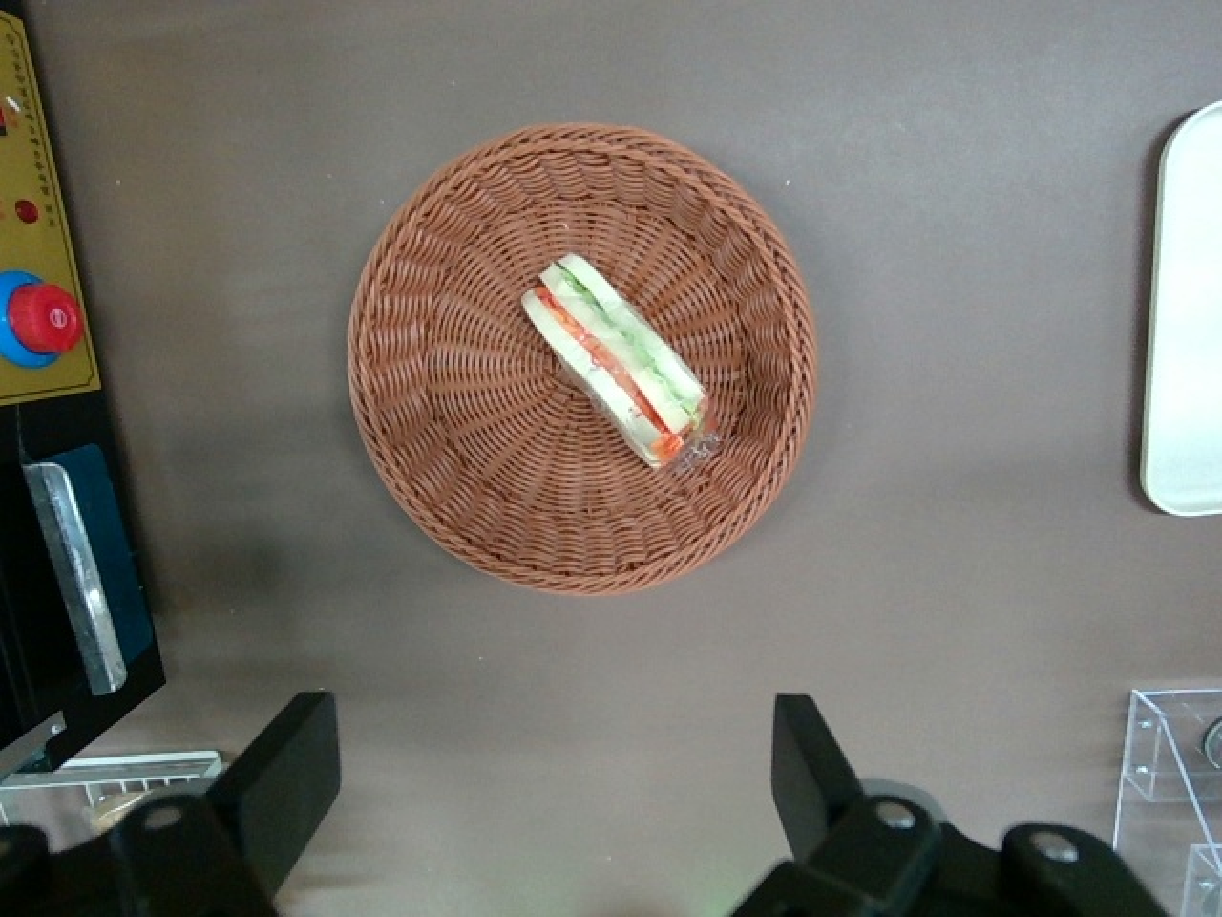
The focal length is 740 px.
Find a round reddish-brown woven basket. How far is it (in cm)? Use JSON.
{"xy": [440, 440], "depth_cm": 51.6}
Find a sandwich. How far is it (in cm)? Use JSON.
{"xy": [615, 358], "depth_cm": 41.8}
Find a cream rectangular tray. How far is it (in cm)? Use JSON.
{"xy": [1186, 325], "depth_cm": 47.9}
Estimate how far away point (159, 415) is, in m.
0.537
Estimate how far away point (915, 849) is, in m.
0.097
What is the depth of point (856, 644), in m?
0.558
